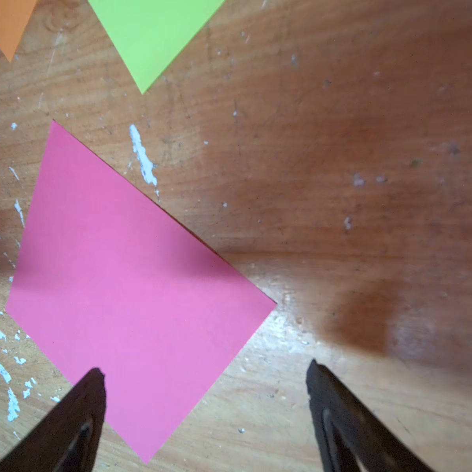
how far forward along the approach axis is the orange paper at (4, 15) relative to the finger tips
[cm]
About 11.1 cm
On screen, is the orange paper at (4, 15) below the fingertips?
No
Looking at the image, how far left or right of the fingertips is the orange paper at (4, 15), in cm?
11.0 cm to the left
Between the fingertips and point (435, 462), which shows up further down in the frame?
Point (435, 462)
